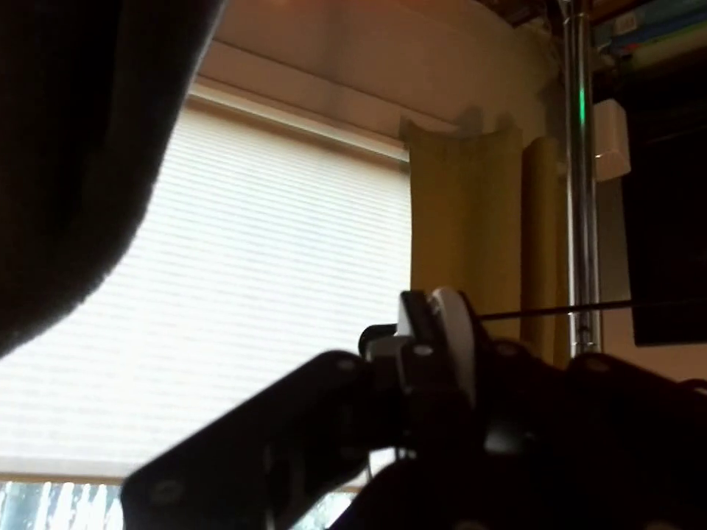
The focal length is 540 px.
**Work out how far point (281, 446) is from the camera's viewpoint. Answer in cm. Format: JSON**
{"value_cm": 9.6}

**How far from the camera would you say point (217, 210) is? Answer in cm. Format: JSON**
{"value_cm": 118.4}

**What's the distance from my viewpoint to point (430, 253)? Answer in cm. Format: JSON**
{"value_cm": 134.9}

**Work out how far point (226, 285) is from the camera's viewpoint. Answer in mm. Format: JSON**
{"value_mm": 1153}

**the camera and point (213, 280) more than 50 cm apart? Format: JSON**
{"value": true}

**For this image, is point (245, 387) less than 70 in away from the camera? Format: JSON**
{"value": true}

